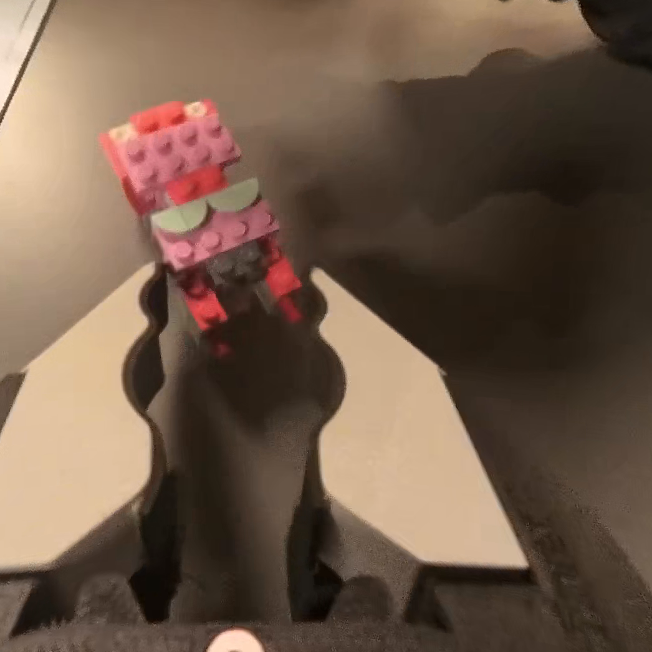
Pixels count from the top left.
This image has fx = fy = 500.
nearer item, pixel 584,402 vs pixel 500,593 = pixel 500,593
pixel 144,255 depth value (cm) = 16
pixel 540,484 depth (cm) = 8
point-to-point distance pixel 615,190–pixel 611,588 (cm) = 20
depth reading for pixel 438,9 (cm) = 24
